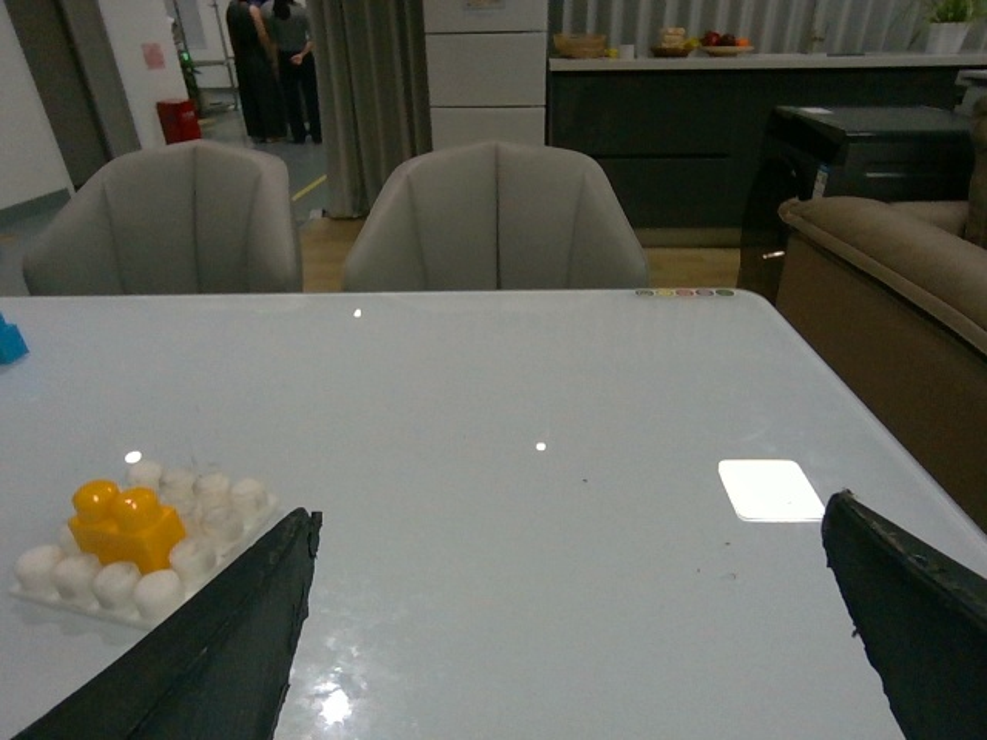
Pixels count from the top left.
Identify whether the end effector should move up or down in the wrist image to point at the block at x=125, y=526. down
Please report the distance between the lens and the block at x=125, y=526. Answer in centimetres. 40
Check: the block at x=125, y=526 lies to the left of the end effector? yes
